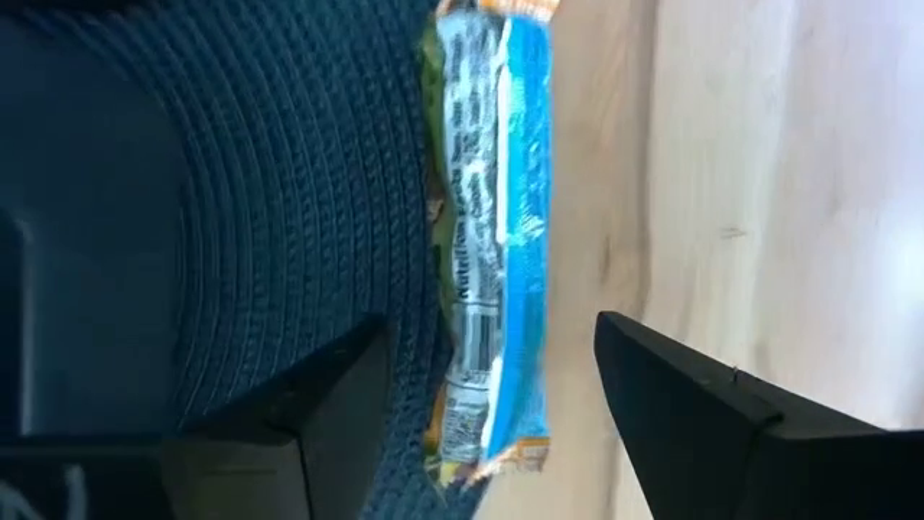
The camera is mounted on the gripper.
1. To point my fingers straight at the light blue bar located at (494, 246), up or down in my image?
Up
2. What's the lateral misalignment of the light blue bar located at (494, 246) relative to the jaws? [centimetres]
0.3 cm left
